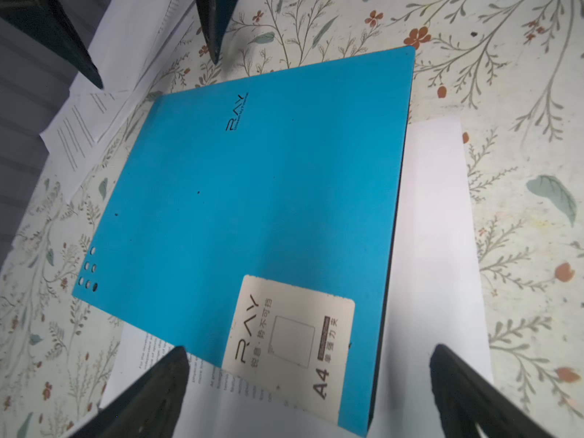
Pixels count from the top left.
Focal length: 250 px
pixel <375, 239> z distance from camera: 0.145 meters
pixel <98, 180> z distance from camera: 0.351 meters
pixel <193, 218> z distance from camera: 0.225 meters
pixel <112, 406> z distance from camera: 0.069 meters
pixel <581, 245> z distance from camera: 0.113 meters
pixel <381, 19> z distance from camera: 0.202 meters
